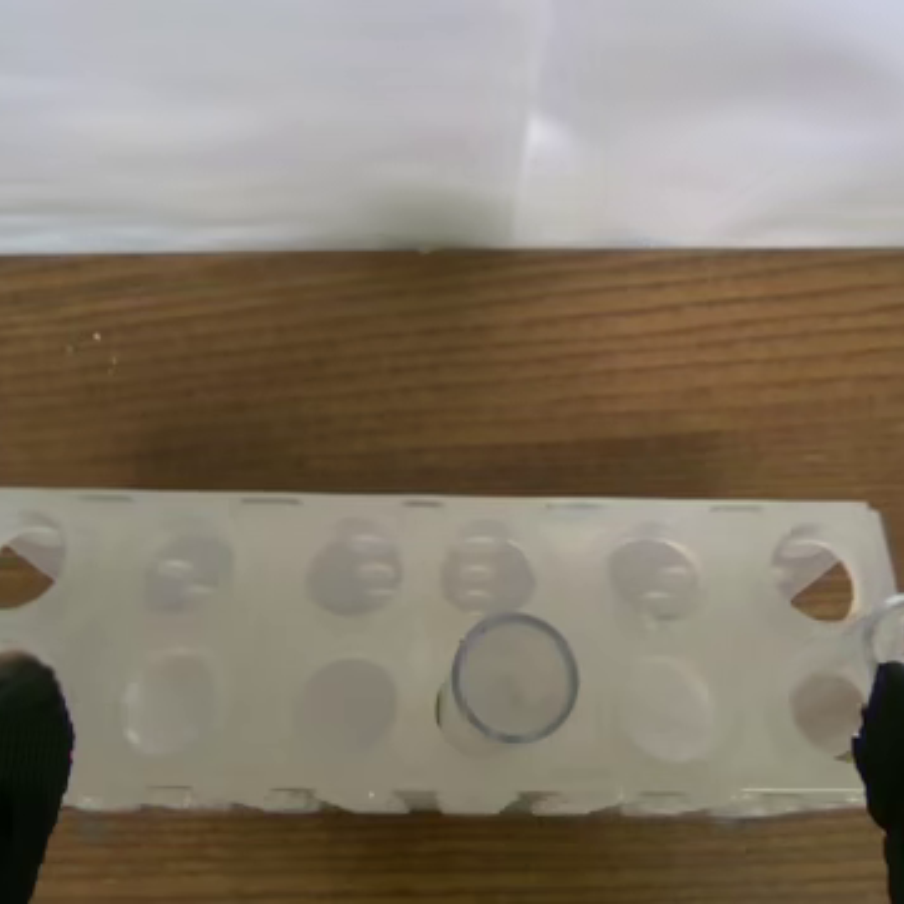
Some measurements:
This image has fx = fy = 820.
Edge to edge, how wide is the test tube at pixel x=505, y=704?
about 22 millimeters
